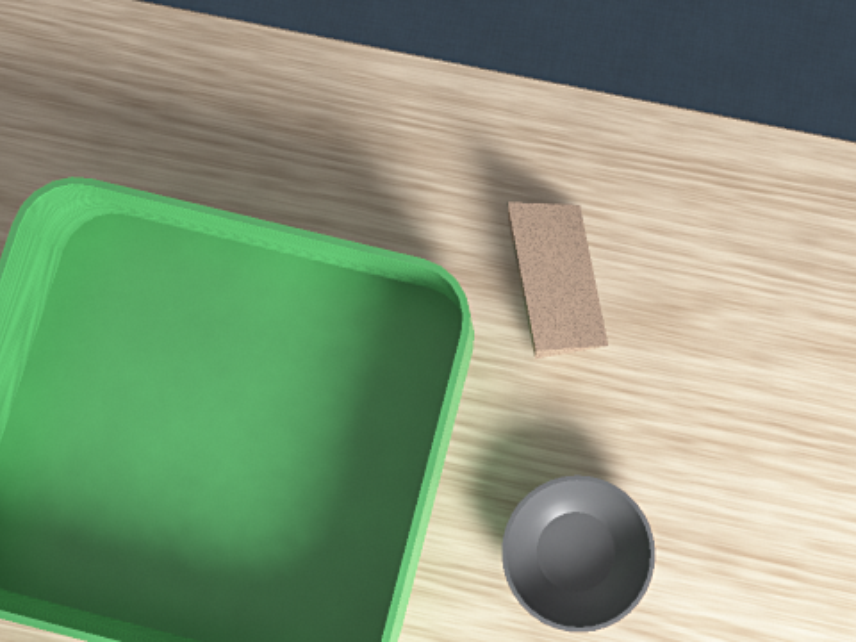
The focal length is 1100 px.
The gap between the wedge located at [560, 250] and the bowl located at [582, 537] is 8.3 cm.
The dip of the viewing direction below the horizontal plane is 79 deg.
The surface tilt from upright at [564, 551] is 90 deg.
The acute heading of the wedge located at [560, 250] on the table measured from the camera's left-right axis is 80 deg.
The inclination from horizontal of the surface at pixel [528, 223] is 37 deg.
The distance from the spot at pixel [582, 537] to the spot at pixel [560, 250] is 19.4 cm.
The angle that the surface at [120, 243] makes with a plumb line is 90 deg.
